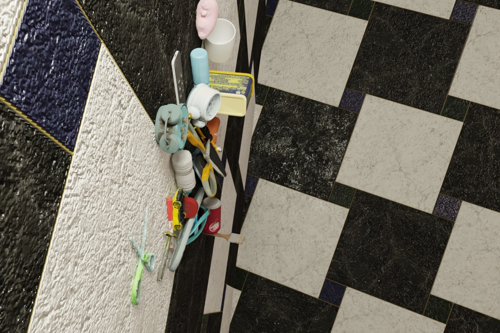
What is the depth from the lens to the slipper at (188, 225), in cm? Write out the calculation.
Edge pixels: (203, 188), (171, 271)
Real span parallel to the image plane ≈ 22.3 cm
Span in the image = √((203 − 171)² + (271 − 188)²) = 89 px
Focal length ≈ 420 px
Depth = focal length × real span / span in the image = 420 × 22.3 / 89 = 105.2 cm
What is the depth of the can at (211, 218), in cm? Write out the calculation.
Edge pixels: (211, 197), (211, 234)
Real span parallel to the image plane ≈ 11.8 cm
Span in the image = 234 − 197 = 37 px
Depth = focal length × real span / span in the image = 420 × 11.8 / 37 = 133.9 cm
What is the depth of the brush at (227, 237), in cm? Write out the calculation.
Edge pixels: (204, 232), (244, 240)
Real span parallel to the image plane ≈ 13.1 cm
Span in the image = √((244 − 204)² + (240 − 232)²) = 41 px
Depth = focal length × real span / span in the image = 420 × 13.1 / 41 = 134.2 cm
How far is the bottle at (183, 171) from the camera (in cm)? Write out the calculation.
Edge pixels: (180, 150), (187, 192)
Real span parallel to the image plane ≈ 9.7 cm
Span in the image = √((187 − 180)² + (192 − 150)²) = 43 px
Depth = focal length × real span / span in the image = 420 × 9.7 / 43 = 94.7 cm
